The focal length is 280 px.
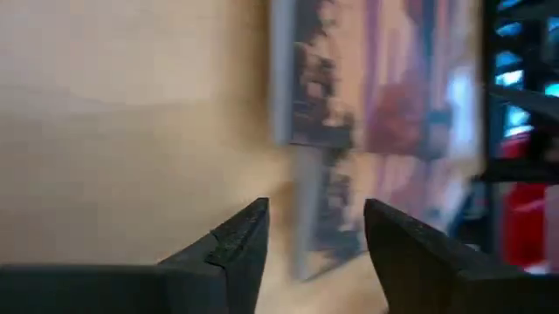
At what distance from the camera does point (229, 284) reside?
61 millimetres

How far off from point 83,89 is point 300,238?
139 mm

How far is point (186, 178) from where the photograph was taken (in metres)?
0.118

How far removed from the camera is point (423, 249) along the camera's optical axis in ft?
0.209

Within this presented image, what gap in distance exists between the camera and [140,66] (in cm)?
10.1

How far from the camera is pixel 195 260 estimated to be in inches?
2.37

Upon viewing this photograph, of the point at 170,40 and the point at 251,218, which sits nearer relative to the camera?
the point at 251,218

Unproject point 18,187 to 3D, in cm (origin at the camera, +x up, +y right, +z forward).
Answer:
(-0.8, -7.5, 8.0)

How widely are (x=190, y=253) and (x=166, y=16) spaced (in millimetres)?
91

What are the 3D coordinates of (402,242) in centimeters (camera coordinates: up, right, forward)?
(-2.1, 3.1, 7.3)

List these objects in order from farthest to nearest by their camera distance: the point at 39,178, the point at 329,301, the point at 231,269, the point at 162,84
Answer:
the point at 329,301, the point at 162,84, the point at 39,178, the point at 231,269

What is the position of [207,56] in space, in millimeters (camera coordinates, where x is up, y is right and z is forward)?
(45, -32, 121)

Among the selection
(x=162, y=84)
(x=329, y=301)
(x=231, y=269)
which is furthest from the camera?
(x=329, y=301)

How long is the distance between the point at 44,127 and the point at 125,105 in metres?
0.024

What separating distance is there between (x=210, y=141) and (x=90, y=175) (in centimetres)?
4.7

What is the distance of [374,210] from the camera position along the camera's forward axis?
91mm

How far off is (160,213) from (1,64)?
0.065 meters

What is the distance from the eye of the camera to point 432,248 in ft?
0.211

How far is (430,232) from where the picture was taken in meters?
0.072

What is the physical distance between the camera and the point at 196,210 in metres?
0.122

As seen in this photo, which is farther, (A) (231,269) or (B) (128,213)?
(B) (128,213)

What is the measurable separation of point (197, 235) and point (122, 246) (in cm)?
3.1

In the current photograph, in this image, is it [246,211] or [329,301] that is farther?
[329,301]
